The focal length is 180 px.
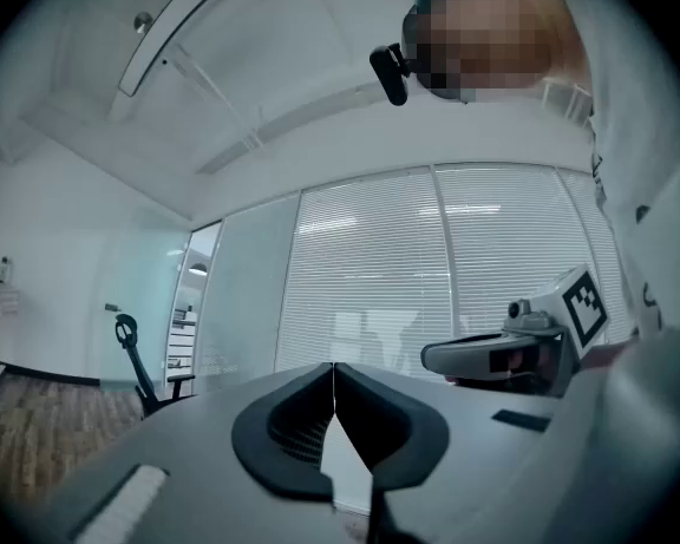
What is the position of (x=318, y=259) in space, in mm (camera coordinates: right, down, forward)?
(-157, -95, 1272)

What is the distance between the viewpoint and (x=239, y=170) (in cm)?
221.8

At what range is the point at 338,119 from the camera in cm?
171.9

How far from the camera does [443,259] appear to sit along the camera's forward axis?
98.3 cm

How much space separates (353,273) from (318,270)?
0.851ft

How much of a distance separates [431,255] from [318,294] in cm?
76.0

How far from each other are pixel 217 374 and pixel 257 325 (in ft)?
2.280

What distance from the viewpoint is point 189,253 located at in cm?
233.3

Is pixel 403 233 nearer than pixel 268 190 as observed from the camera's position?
Yes

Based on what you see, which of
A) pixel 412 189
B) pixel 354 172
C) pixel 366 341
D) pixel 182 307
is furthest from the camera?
pixel 182 307

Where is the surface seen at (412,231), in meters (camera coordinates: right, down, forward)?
(0.467, -0.259, 1.097)

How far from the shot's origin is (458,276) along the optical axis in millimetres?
918

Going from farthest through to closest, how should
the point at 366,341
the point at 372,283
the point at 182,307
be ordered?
the point at 182,307 → the point at 372,283 → the point at 366,341

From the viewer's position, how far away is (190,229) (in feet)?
7.550

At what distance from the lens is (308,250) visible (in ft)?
4.345

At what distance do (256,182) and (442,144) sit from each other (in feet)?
6.422

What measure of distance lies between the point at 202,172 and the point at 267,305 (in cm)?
307.9

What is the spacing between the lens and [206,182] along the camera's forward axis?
258.3 cm

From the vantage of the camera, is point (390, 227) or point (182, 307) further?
point (182, 307)

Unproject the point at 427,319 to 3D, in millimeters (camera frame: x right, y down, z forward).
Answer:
(486, 257, 915)

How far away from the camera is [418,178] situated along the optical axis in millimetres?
1197

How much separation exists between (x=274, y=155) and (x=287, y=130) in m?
0.448

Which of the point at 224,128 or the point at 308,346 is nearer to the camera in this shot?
the point at 308,346
